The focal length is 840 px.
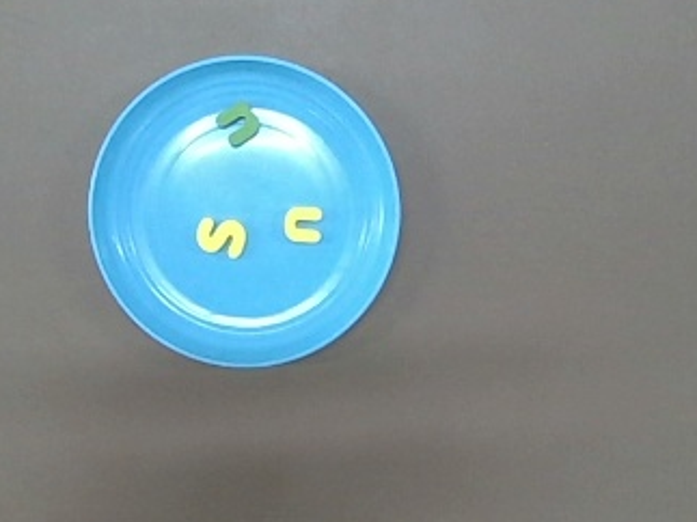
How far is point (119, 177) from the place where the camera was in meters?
0.532

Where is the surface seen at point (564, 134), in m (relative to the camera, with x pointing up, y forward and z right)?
(0.083, 0.562, 0.141)

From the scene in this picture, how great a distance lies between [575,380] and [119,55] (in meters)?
0.374

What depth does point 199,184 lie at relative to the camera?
54.2cm

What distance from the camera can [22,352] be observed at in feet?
1.808

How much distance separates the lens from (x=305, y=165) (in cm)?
54.5

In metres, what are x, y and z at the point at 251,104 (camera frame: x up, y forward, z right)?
(0.100, 0.538, -0.063)

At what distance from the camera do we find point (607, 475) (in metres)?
0.589

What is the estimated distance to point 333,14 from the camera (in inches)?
21.40

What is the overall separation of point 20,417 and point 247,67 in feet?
0.920

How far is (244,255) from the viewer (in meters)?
0.548

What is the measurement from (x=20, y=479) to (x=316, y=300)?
0.789 ft

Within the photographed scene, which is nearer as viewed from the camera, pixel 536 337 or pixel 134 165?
pixel 134 165

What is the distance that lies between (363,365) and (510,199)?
14.8cm

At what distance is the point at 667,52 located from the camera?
0.561 metres

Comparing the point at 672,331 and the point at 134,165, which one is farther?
the point at 672,331

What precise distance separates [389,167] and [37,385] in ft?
0.911

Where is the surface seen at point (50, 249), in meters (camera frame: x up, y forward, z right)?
(0.008, 0.546, -0.199)

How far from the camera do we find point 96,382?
21.92 inches

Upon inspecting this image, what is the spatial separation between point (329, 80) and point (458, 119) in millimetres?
88

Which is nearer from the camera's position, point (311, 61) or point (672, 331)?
point (311, 61)
